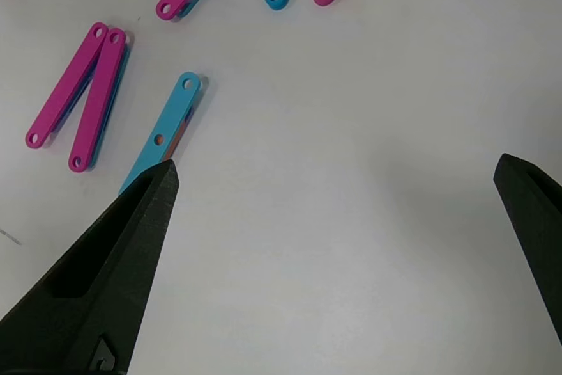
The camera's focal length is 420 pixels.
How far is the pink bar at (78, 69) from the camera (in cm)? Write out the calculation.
Physical span ≈ 12.8 cm
Edges: (31, 147), (105, 25)
Span in pixels = sqrt((105 - 31)^2 + (147 - 25)^2) = 143 px
Distance = focal length * physical span / span in pixels = 420 * 12.8 / 143 = 37.6 cm
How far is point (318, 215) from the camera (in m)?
0.296
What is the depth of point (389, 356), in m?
0.268
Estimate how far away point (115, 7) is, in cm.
37.9
